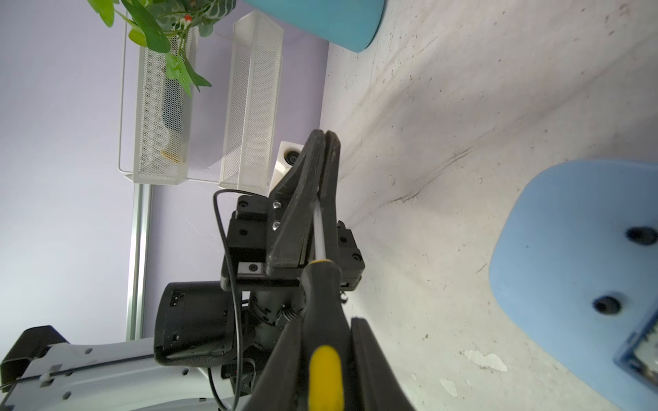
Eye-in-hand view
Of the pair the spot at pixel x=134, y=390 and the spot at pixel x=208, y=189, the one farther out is the spot at pixel x=208, y=189.
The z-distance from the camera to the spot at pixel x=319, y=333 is 8.2 centimeters.
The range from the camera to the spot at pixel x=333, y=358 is 7.5 centimeters.
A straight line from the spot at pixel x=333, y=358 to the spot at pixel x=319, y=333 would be 0.9 centimeters long.
